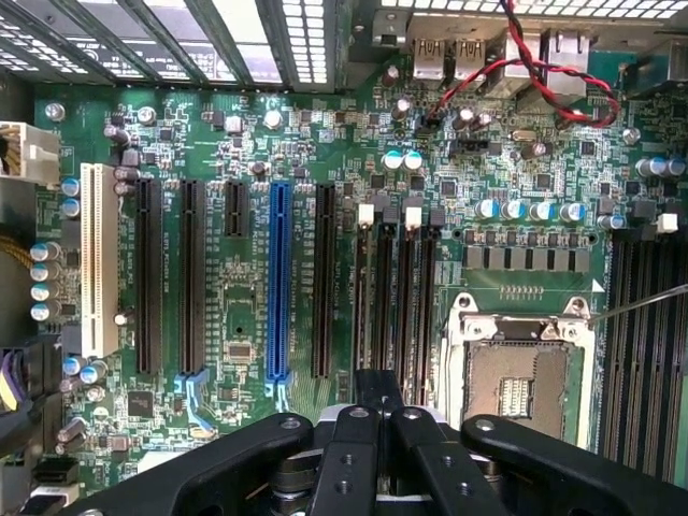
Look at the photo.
| the spot at x=62, y=491 depth from viewpoint | 7.8 inches |
| farther-by the empty processor socket located at x=521, y=372 vs the spot at x=438, y=466 | 4.8 inches |
| the spot at x=610, y=361 camera range | 8.2 inches |
| distance camera to the spot at x=653, y=424 | 8.2 inches |
